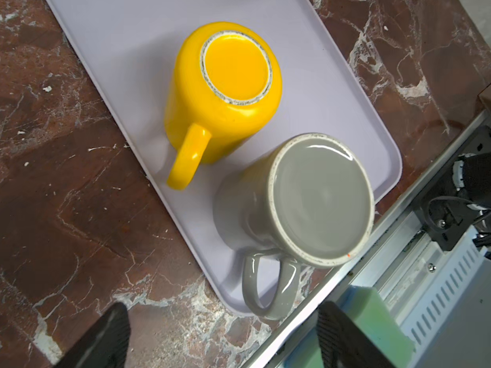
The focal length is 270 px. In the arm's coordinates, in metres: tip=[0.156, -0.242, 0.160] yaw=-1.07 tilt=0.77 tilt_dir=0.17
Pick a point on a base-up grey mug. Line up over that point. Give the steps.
Base-up grey mug: at (294, 207)
Where the gripper would land: (168, 272)
Gap right in the image ≈ 0.056 m
Gap up in the image ≈ 0.042 m
Image right, in the arm's axes = (cos(yaw), sin(yaw)) = (cos(-1.07), sin(-1.07)) = (0.480, -0.877)
Image up, in the arm's axes = (-sin(yaw), cos(yaw)) = (0.877, 0.480)
Move = gap right × image right + gap up × image up = 0.056 × (0.480, -0.877) + 0.042 × (0.877, 0.480) = (0.064, -0.029) m
Target = tip + move = (0.156, -0.242) + (0.064, -0.029) = (0.220, -0.271) m
Length of the move = √(0.064² + (-0.029)²) = 0.070 m
Already lined up (within 0.02 m)? 0.070 ≥ 0.02, so no
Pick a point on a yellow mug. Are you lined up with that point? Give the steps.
Yellow mug: at (226, 88)
Where the gripper would land: (168, 272)
Gap right in the image ≈ 0.019 m
Gap up in the image ≈ 0.115 m
Image right, in the arm's axes = (cos(yaw), sin(yaw)) = (cos(-1.07), sin(-1.07)) = (0.480, -0.877)
Image up, in the arm's axes = (-sin(yaw), cos(yaw)) = (0.877, 0.480)
Move = gap right × image right + gap up × image up = 0.019 × (0.480, -0.877) + 0.115 × (0.877, 0.480) = (0.110, 0.039) m
Target = tip + move = (0.156, -0.242) + (0.110, 0.039) = (0.266, -0.203) m
Length of the move = √(0.110² + 0.039²) = 0.117 m
Lined up (within 0.02 m)? 0.117 ≥ 0.02, so no
